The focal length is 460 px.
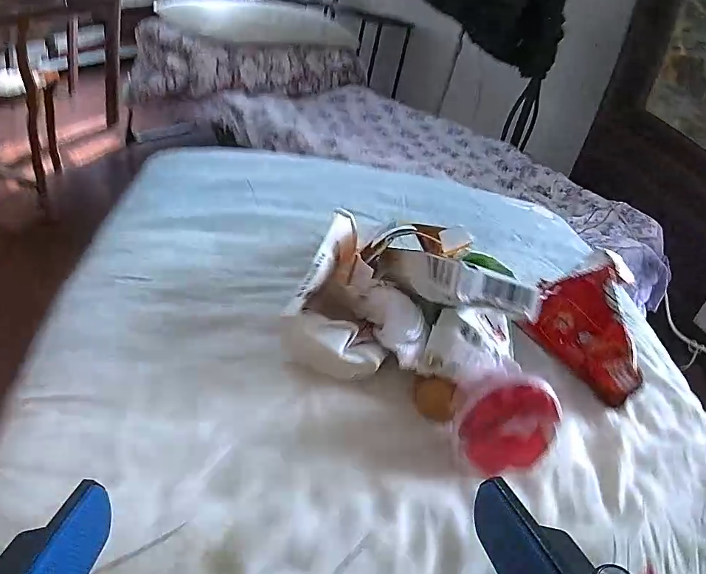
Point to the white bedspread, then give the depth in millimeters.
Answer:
(182, 371), 212 millimeters

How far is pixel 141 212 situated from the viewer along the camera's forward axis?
1.070ft

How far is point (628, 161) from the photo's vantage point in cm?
121.4

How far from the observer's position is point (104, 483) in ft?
0.499

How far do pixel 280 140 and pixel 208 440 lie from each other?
0.985 m

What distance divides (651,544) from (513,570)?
18.6cm

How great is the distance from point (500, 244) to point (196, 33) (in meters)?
1.282

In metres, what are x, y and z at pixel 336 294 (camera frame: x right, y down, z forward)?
(-0.008, 0.003, 0.224)

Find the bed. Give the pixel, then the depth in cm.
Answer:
[219,371], 21.8 cm

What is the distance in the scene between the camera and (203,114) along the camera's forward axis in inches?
49.18

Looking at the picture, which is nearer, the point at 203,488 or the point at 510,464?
the point at 203,488

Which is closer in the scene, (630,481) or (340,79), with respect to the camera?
(630,481)

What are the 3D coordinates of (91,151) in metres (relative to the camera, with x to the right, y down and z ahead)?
(-1.044, -0.600, 1.598)

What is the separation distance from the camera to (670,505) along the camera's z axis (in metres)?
0.209

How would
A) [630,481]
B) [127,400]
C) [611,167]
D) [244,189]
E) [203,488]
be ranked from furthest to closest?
[611,167] > [244,189] > [630,481] > [127,400] > [203,488]

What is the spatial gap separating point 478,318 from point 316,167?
27.0 centimetres

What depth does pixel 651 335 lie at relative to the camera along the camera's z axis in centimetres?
36.1

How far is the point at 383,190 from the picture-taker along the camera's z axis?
0.432m

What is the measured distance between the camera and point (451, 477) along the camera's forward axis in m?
0.197
